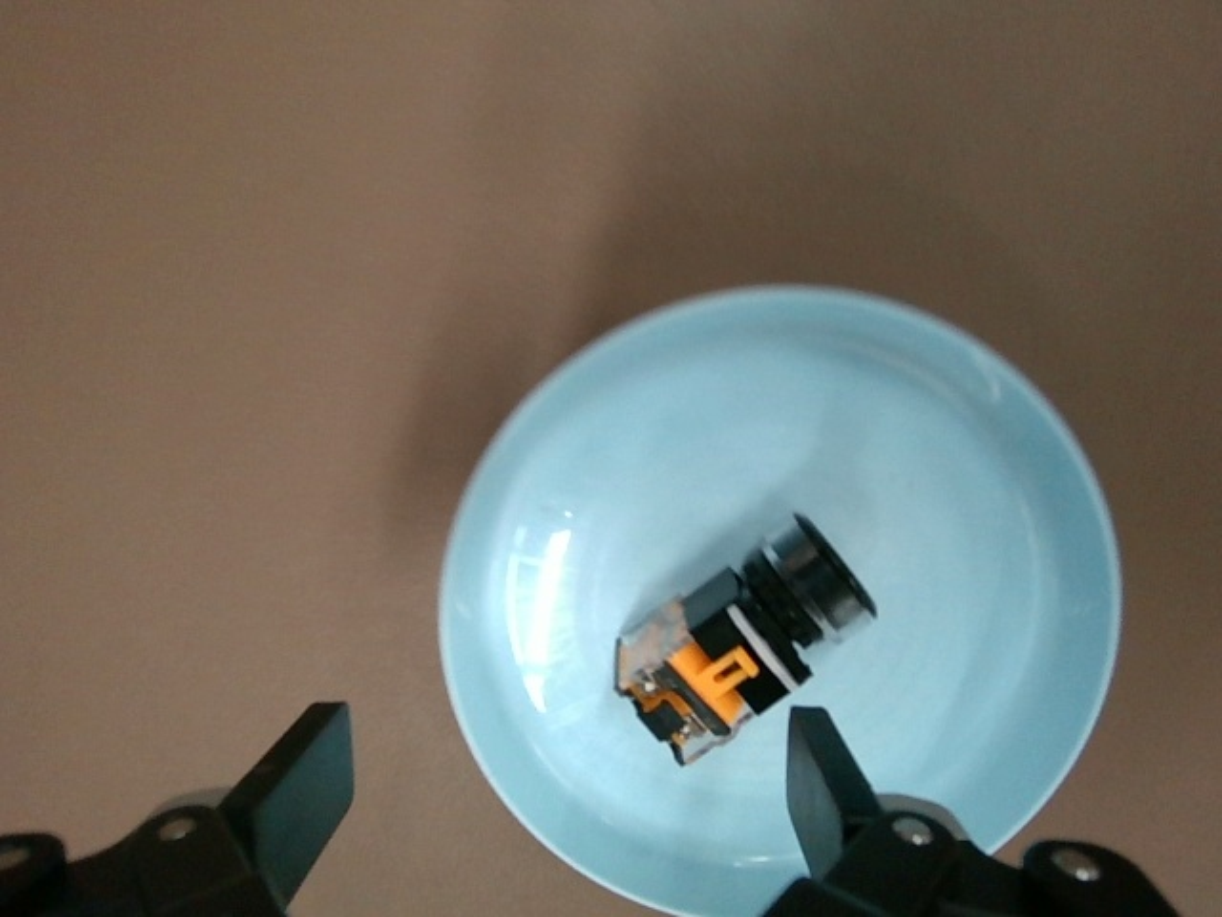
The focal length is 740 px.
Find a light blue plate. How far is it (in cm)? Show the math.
Position in the image: (575, 440)
Edge pixels: (448, 683), (1104, 505)
Size in the image = √((1104 - 448)² + (683 - 505)²) = 680 px
Physical size ≈ 18.6 cm
Distance from the camera = focal length × physical size / size in the image = 740 × 18.6 / 680 = 20.2 cm
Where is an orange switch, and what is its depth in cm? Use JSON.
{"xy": [745, 640], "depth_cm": 18.9}
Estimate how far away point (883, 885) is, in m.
0.09
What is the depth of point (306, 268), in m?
0.21
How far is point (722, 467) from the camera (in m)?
0.21
